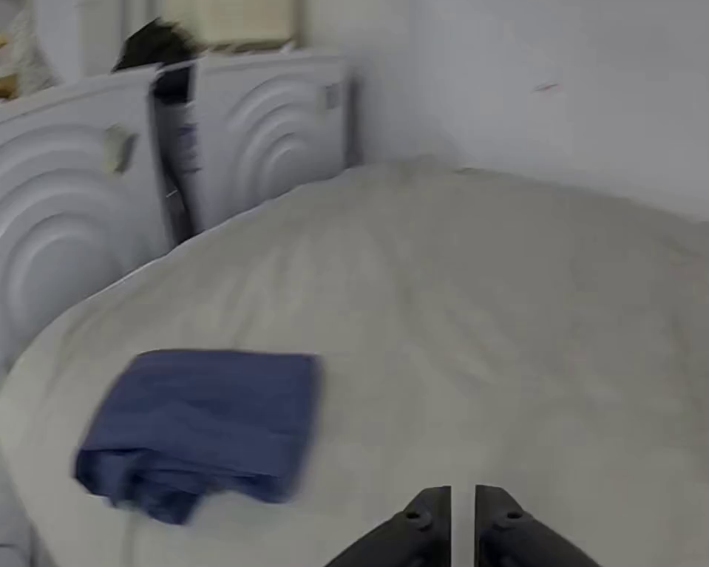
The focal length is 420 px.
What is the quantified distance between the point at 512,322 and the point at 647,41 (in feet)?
2.98

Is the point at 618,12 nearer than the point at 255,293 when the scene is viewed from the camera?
No

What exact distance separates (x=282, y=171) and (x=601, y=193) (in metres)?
0.89

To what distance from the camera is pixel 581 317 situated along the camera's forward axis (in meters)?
0.46

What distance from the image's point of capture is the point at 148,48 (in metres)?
0.98

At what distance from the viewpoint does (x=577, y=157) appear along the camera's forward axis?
102.0cm

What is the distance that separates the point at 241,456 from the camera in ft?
0.96

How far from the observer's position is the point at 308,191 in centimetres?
95.8

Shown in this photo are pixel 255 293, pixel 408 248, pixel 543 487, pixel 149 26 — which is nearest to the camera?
pixel 543 487

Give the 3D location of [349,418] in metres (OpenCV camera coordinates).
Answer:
(-0.008, 0.120, 0.367)

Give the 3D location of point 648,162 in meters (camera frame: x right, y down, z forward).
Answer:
(0.757, -0.340, 0.895)

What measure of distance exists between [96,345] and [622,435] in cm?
61.5

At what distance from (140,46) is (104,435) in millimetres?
1121

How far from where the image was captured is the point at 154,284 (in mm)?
623

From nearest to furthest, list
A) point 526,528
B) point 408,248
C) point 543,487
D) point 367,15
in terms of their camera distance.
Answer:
point 526,528 < point 543,487 < point 408,248 < point 367,15

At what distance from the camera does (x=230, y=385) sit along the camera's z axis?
36.3 cm

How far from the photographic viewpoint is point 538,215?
78.6cm

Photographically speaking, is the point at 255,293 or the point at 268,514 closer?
the point at 268,514

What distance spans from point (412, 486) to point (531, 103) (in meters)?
1.09

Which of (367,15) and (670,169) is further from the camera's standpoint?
(367,15)

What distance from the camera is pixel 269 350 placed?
0.47 m

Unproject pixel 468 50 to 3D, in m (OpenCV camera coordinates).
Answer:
(0.299, -0.691, 1.090)

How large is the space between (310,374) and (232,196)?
75.0 centimetres
